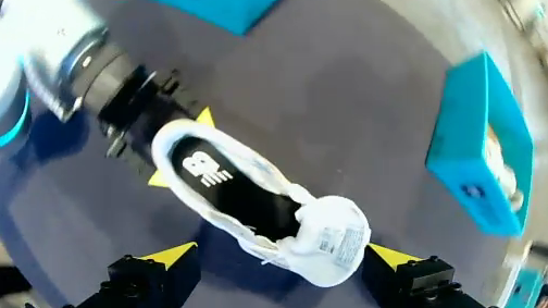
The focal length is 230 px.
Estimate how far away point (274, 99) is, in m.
0.336
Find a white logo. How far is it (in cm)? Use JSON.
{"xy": [198, 163], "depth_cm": 26.5}
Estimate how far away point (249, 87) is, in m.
0.329
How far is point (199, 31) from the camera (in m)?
0.319
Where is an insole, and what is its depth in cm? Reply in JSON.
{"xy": [265, 211], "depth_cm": 27.8}
